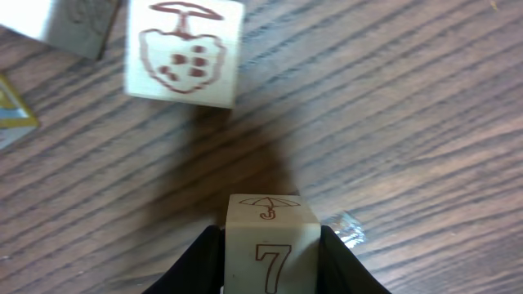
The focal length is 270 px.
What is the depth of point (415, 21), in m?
0.107
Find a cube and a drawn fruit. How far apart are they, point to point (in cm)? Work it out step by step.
Cube: at (273, 228), depth ≈ 8.2 cm
Drawn fruit: at (184, 68), depth ≈ 7.4 cm
Offset across the image ≈ 5.3 cm
Depth offset = 8.2 - 7.4 = 0.8 cm
Distance = √(offset across the image² + depth offset²) = √(5.3² + 0.8²) = 5.4 cm
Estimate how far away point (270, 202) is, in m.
0.101
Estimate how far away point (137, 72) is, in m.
0.074
